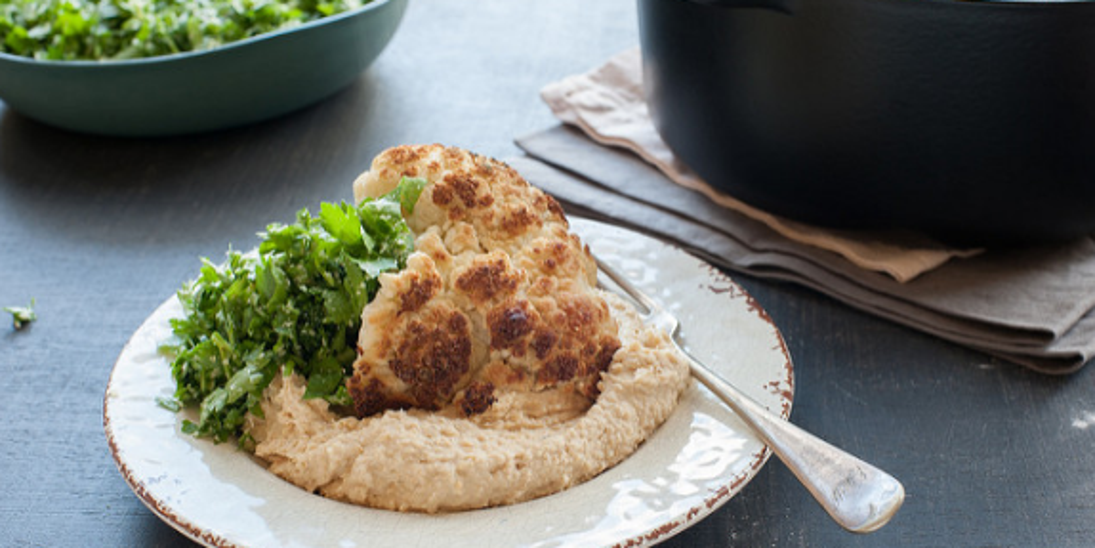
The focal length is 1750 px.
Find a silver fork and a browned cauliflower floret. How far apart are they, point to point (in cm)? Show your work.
Silver fork: at (790, 442), depth: about 59.1 cm
Browned cauliflower floret: at (479, 293), depth: about 61.9 cm
Offset across the image: about 11.7 cm
Depth offset = 61.9 - 59.1 = 2.8 cm
Total distance = sqrt(offset across the image^2 + depth offset^2) = sqrt(11.7^2 + 2.8^2) = 12.0 cm
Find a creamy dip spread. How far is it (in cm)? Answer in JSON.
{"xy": [477, 359], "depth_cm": 62.3}
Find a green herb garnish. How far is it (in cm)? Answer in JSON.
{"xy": [285, 310], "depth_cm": 61.8}
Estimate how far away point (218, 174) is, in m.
0.881
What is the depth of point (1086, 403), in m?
0.679
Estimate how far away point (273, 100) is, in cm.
89.1
